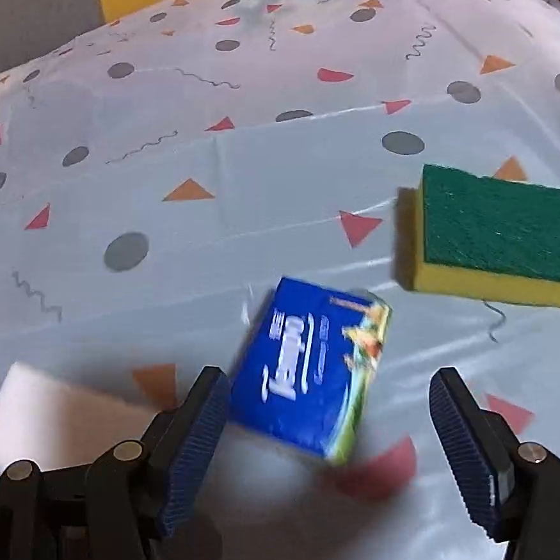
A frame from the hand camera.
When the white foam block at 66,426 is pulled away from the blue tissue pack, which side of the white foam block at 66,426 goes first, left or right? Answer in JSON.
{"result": "left"}
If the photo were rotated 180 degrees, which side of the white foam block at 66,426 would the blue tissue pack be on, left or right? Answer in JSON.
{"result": "left"}
